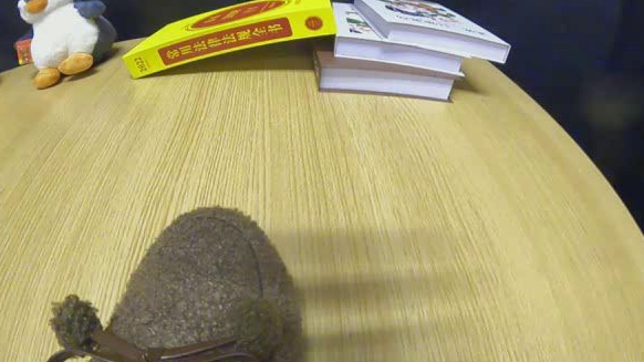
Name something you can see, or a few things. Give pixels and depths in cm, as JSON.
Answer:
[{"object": "wooden table", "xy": [447, 259], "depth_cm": 22.8}]

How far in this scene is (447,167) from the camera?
30.5 centimetres

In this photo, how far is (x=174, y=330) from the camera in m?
0.106

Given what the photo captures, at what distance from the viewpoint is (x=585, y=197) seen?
0.310 metres

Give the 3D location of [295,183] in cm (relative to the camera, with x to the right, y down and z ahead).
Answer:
(-1.9, 0.2, 27.0)

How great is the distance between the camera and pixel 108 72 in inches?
17.10

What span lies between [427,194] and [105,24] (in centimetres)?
53.4

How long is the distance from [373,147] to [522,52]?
557 millimetres

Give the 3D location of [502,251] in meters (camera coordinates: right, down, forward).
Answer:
(0.134, 0.052, 0.239)

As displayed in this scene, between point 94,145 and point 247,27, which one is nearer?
point 94,145

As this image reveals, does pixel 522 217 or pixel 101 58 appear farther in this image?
pixel 101 58

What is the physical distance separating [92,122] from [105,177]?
11.9 centimetres

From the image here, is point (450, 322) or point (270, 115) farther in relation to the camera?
point (270, 115)

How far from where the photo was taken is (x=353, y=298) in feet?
0.647

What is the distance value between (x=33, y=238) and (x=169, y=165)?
129mm

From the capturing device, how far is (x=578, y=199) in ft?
0.998

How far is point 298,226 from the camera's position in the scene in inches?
9.33

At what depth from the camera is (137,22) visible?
607 mm
